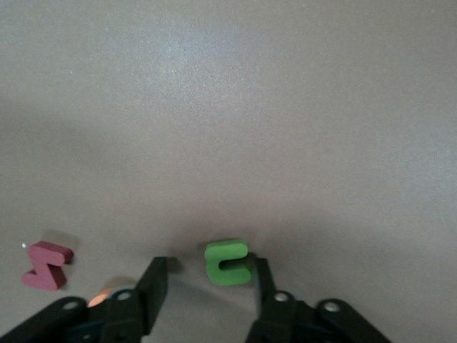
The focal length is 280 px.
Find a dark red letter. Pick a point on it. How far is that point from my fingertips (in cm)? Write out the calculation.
Where the fingertips would meet: at (212, 273), depth: about 16.4 cm
Dark red letter: at (46, 266), depth: about 15.6 cm
Forward = object depth - fingertip depth = 15.6 - 16.4 = -0.8 cm
Right of the fingertips: about -9.4 cm
Down from the fingertips: about -0.6 cm
Distance = sqrt(forward^2 + right^2 + down^2) = sqrt((-0.8)^2 + (-9.4)^2 + (-0.6)^2) = 9.5 cm
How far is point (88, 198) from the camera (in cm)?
16.0
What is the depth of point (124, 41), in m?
0.15
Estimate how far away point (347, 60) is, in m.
0.15
